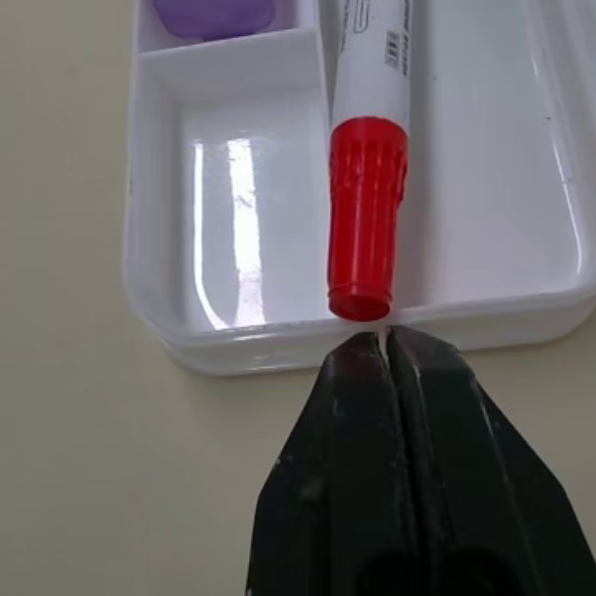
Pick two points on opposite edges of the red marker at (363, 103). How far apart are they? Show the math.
Actual span ≈ 1.3 cm
Opposite edges: (335, 102), (408, 105)
Apparent span = √((408 - 335)² + (105 - 102)²) = 73 px
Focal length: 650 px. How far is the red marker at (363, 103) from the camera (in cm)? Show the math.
Distance = focal length × actual span / apparent span = 650 × 1.3 / 73 = 11.6 cm
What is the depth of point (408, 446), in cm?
7.2
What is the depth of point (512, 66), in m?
0.136
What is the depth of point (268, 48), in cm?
13.3
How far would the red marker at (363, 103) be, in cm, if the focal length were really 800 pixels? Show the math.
Distance = focal length × actual span / apparent span = 800 × 1.3 / 73 = 14.2 cm
